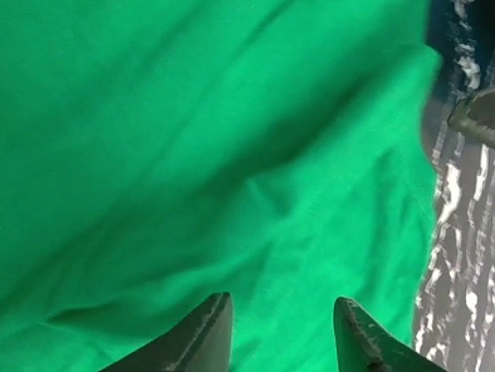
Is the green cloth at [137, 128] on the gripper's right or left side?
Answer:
That's left.
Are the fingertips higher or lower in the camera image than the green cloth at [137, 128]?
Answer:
The fingertips are lower in the camera image.
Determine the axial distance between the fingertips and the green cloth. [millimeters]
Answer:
31mm more.
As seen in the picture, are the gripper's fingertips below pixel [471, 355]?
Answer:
No.
